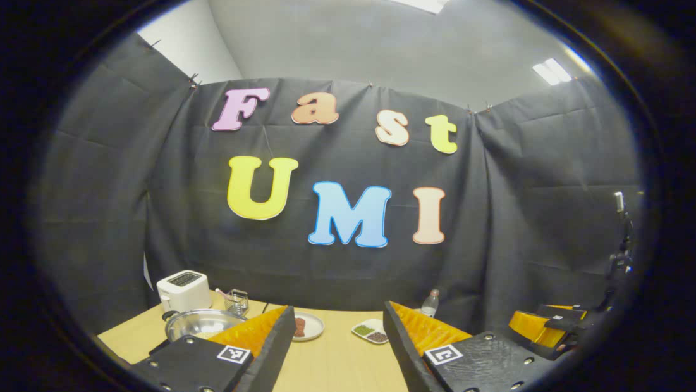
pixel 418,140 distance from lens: 1.061 m
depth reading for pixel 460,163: 1.076 m
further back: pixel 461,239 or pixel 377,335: pixel 461,239
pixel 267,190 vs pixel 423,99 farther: pixel 423,99
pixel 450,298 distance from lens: 0.905 m
